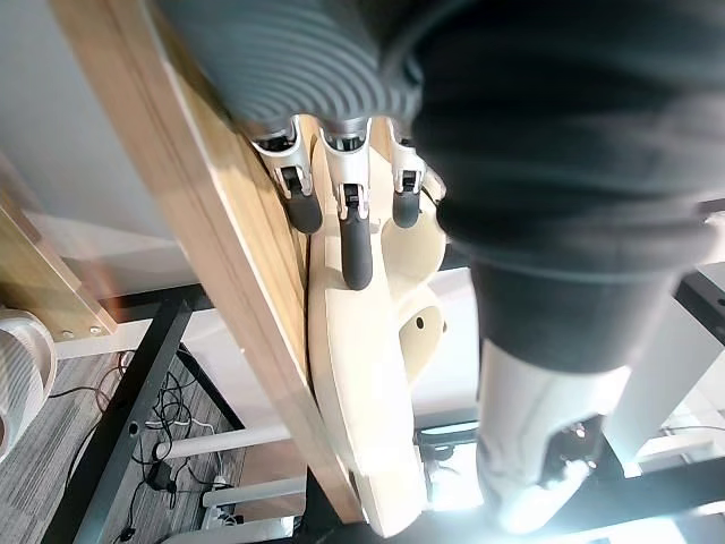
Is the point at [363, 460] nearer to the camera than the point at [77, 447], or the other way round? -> the point at [363, 460]
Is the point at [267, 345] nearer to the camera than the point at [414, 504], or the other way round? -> the point at [267, 345]
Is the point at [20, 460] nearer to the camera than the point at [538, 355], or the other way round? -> the point at [538, 355]
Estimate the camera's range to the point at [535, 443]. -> 0.07 metres
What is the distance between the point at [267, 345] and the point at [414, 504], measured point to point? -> 0.12 metres
